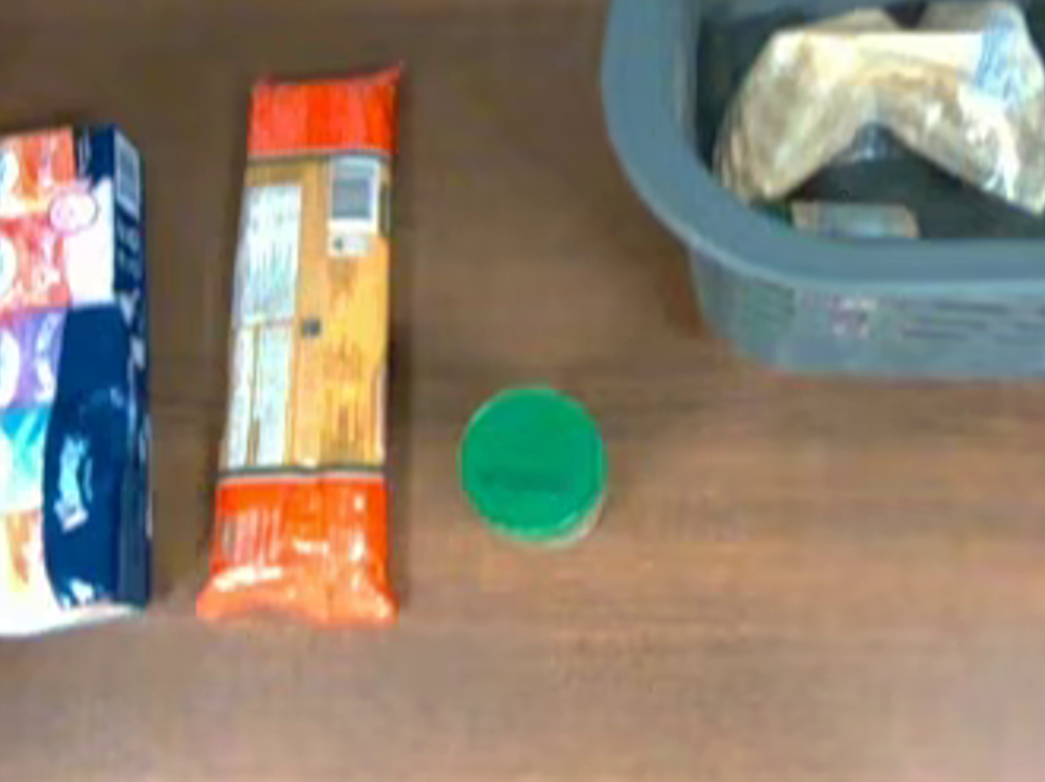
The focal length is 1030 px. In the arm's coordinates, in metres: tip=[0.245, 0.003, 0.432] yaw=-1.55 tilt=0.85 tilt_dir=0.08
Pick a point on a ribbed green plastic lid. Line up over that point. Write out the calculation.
Ribbed green plastic lid: pixel (533, 457)
Spot straight below the gripper: (611, 668)
Gap right in the picture ≈ -0.032 m
Gap up in the picture ≈ 0.088 m
Picture right, in the arm's axes = (cos(yaw), sin(yaw)) = (cos(-1.55), sin(-1.55)) = (0.021, -1.000)
Picture up, in the arm's axes = (-sin(yaw), cos(yaw)) = (1.000, 0.021)
Move = gap right · picture right + gap up · picture up = -0.032 · (0.021, -1.000) + 0.088 · (1.000, 0.021) = (0.087, 0.034) m
New position = tip + move = (0.245, 0.003) + (0.087, 0.034) = (0.332, 0.037) m
Length of the move = √(0.087² + 0.034²) = 0.093 m
Already lined up (within 0.02 m)? 0.093 ≥ 0.02, so no
